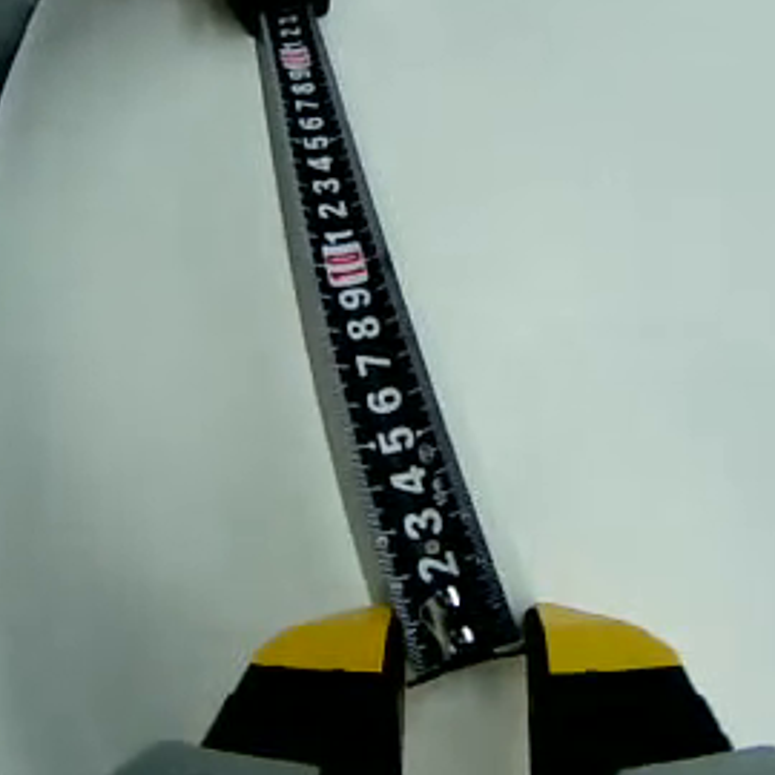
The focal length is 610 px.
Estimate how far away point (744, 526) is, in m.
0.139
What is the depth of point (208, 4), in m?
0.241
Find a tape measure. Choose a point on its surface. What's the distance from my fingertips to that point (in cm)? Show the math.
Where the fingertips would meet: at (487, 602), depth ~ 12.5 cm
Tape measure: at (406, 492), depth ~ 13.0 cm
Ahead = object depth - fingertip depth = 13.0 - 12.5 = 0.5 cm
Right of the fingertips ~ -1.8 cm
Down from the fingertips ~ -2.5 cm
Distance = sqrt(ahead**2 + right**2 + down**2) = sqrt(0.5**2 + (-1.8)**2 + (-2.5)**2) = 3.1 cm
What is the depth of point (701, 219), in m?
0.184
